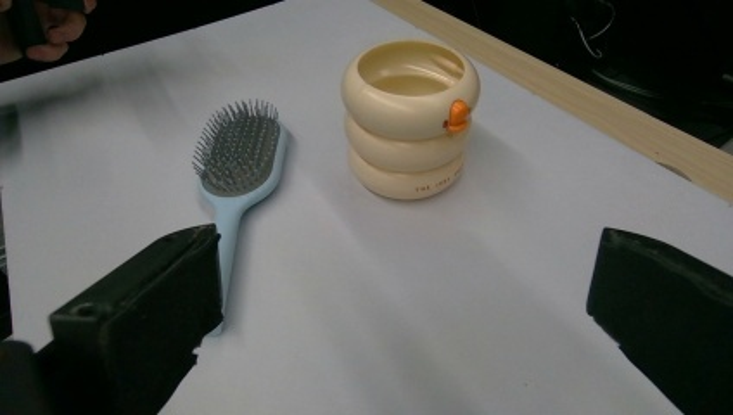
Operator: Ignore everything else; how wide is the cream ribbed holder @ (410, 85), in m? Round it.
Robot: 0.09 metres.
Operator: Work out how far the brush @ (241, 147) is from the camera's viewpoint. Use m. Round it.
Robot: 0.33 metres.
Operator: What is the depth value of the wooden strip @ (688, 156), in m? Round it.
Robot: 0.37 metres.
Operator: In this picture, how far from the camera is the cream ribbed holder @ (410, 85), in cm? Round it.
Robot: 33 centimetres.
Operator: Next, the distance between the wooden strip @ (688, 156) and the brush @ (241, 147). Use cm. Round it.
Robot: 43 centimetres.
